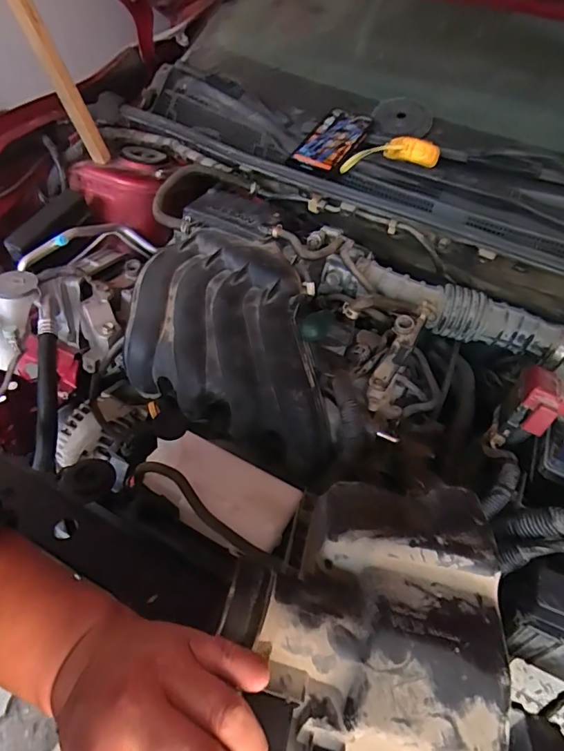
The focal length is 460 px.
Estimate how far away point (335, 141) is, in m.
0.734
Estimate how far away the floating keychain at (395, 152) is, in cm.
69.9
